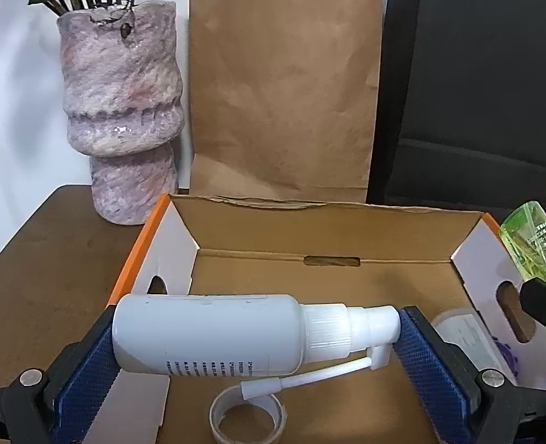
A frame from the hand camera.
distance from camera to the surface at 351,7 in cm?
27.0 centimeters.
In this picture, how far from the camera is the surface at 134,235 in cm?
34.1 centimeters.
Measured from the camera, is the surface at 418,353 farther than the surface at 314,242?
No.
Please verify whether the lens is less than 73 centimeters from the surface at 260,223.
Yes.
i need the depth for the surface at 82,107
Report lengths in cm.
25.7 centimeters.
How far away does the surface at 542,156 sit from the point where this was shot in cm?
28.8 centimeters.
Distance of the surface at 260,223 relative to the surface at 542,156 in cm?
33.9 centimeters.
